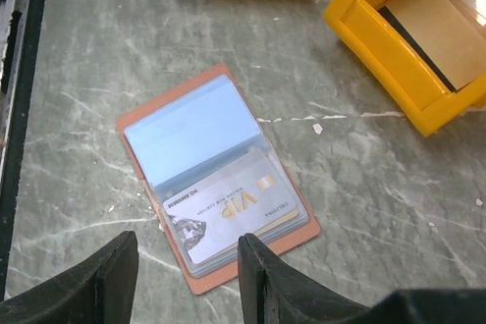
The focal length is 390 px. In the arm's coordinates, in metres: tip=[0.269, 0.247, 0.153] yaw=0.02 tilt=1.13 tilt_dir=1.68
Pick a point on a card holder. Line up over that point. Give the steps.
Card holder: pixel (217, 182)
Where the gripper would land: (234, 261)
Offset right in the picture ≈ -0.011 m
Offset up in the picture ≈ 0.058 m
Picture right, in the arm's axes = (cos(yaw), sin(yaw)) = (cos(0.02), sin(0.02)) = (1.000, 0.020)
Picture up, in the arm's axes = (-sin(yaw), cos(yaw)) = (-0.020, 1.000)
Move = offset right · picture right + offset up · picture up = -0.011 · (1.000, 0.020) + 0.058 · (-0.020, 1.000) = (-0.012, 0.058) m
Target = tip + move = (0.269, 0.247) + (-0.012, 0.058) = (0.257, 0.305) m
Distance to move = √((-0.012)² + 0.058²) = 0.059 m
Lined up already (within 0.02 m)? 0.059 ≥ 0.02, so no
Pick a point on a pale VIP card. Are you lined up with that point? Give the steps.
Pale VIP card: pixel (245, 196)
Where the gripper would land: (234, 261)
Offset right in the picture ≈ 0.010 m
Offset up in the picture ≈ 0.046 m
Picture right, in the arm's axes = (cos(yaw), sin(yaw)) = (cos(0.02), sin(0.02)) = (1.000, 0.020)
Picture up, in the arm's axes = (-sin(yaw), cos(yaw)) = (-0.020, 1.000)
Move = offset right · picture right + offset up · picture up = 0.010 · (1.000, 0.020) + 0.046 · (-0.020, 1.000) = (0.009, 0.046) m
Target = tip + move = (0.269, 0.247) + (0.009, 0.046) = (0.278, 0.293) m
Distance to move = √(0.009² + 0.046²) = 0.047 m
Lined up (within 0.02 m)? 0.047 ≥ 0.02, so no
